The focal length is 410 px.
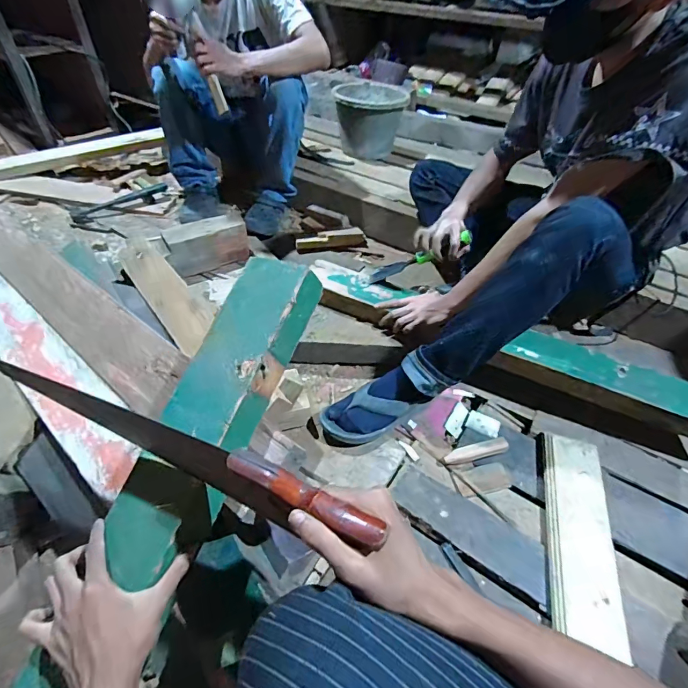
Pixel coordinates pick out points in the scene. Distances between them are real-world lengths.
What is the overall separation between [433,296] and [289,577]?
2.097 feet

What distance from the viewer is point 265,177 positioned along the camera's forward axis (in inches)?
53.46

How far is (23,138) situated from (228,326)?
1.57 metres

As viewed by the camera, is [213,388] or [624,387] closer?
[213,388]

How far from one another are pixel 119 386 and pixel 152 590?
319mm

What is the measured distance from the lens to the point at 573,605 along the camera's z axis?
65.4cm

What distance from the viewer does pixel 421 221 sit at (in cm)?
119.1

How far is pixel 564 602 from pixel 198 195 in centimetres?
142.3

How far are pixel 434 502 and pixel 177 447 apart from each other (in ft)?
1.64

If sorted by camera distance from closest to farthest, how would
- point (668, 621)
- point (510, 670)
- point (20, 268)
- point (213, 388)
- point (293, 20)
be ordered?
1. point (510, 670)
2. point (213, 388)
3. point (668, 621)
4. point (20, 268)
5. point (293, 20)

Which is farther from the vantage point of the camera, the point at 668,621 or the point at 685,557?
the point at 685,557

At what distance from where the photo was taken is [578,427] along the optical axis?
2.891 feet

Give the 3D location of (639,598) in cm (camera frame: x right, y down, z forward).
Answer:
(48.2, 41.4, 67.2)

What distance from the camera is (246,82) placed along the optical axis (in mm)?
1231

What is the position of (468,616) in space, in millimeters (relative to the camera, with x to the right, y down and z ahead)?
(95, 209, 315)

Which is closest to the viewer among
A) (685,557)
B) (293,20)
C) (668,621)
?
(668,621)

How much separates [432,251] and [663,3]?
491 millimetres

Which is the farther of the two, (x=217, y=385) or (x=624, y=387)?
(x=624, y=387)

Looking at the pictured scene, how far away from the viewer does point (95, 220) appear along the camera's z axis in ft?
4.31

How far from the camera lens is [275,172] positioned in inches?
52.72

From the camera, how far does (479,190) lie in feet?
3.23

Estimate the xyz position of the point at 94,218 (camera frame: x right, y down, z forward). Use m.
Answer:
(-0.798, -0.401, 1.319)

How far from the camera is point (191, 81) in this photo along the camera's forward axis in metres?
1.16
